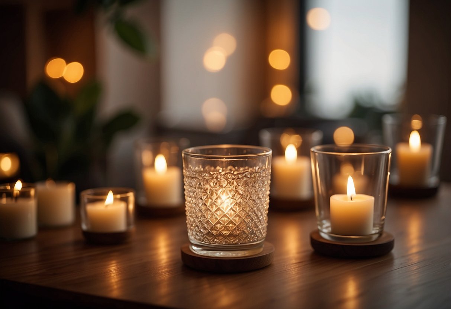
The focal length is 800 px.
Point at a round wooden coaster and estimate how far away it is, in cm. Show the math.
Pixel: (227, 261)
Opposite edges: (183, 262), (271, 260)
Apparent span = sqrt((271 - 183)**2 + (262 - 260)**2) = 88 px
Actual span ~ 7.6 cm
Distance = focal length * actual span / apparent span = 800 * 7.6 / 88 = 69.1 cm
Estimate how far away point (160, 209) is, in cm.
91.4
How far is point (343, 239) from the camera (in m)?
0.742
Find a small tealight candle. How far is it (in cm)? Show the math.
Pixel: (351, 212)
Opposite edges: (350, 176), (351, 235)
Apparent span = sqrt((351 - 350)**2 + (235 - 176)**2) = 59 px
Actual span ~ 5.5 cm
Distance = focal length * actual span / apparent span = 800 * 5.5 / 59 = 74.6 cm
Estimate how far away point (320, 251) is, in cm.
74.3
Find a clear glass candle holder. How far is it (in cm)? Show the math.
Pixel: (226, 198)
Opposite edges: (226, 256), (227, 145)
Apparent span = sqrt((227 - 226)**2 + (256 - 145)**2) = 111 px
Actual span ~ 9.7 cm
Distance = focal length * actual span / apparent span = 800 * 9.7 / 111 = 69.9 cm
